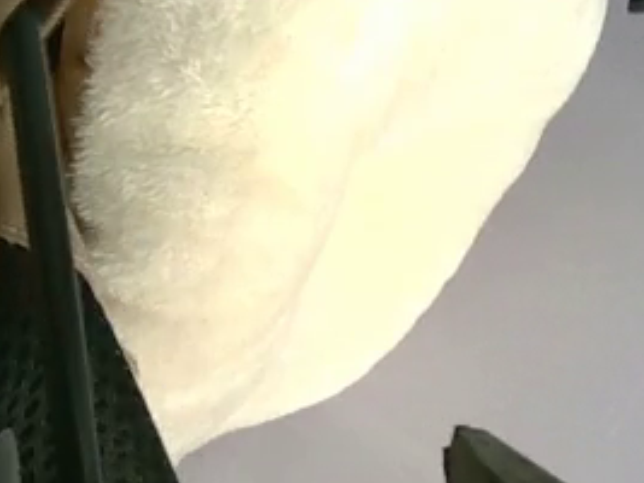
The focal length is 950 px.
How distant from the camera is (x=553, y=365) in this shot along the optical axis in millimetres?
612

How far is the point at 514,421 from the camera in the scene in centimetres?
60.9

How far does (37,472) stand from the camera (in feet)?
0.428

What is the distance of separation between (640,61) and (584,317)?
174mm

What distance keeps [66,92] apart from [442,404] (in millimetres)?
401

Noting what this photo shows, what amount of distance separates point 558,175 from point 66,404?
559 mm

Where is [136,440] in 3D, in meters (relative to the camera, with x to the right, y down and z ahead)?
(-0.027, 0.029, 0.134)

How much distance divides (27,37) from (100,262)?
0.572 feet

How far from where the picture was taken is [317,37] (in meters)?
0.270

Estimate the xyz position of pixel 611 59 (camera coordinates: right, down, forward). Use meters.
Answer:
(0.190, -0.119, 0.656)

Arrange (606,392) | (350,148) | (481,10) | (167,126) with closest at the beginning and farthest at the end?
1. (167,126)
2. (350,148)
3. (481,10)
4. (606,392)

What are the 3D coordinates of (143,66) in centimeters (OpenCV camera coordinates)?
(-5.0, -4.9, 26.6)

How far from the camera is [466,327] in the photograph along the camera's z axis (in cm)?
63.3

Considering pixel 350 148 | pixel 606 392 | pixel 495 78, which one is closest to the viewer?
pixel 350 148

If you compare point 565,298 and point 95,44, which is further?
point 565,298

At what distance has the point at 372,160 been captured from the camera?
443 millimetres

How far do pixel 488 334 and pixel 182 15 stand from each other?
0.415m

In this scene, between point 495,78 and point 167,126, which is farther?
point 495,78

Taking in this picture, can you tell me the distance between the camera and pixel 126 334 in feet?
0.980

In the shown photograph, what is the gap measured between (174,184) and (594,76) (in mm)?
450

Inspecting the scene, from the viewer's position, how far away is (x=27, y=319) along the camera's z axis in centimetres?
13.3

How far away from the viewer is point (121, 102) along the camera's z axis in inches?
10.72

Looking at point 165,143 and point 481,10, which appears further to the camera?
point 481,10
